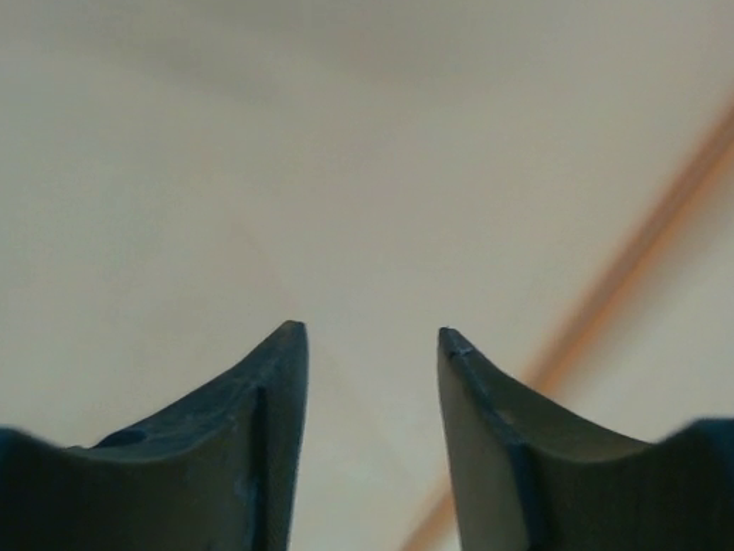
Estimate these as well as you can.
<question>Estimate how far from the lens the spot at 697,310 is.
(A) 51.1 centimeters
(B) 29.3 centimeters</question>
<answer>B</answer>
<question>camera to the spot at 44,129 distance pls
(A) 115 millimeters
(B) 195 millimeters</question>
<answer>B</answer>
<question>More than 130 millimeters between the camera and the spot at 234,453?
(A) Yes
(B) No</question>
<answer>B</answer>
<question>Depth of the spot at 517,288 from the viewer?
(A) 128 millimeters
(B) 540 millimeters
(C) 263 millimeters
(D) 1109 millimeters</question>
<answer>C</answer>
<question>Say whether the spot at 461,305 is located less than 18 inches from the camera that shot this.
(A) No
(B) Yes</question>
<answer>B</answer>
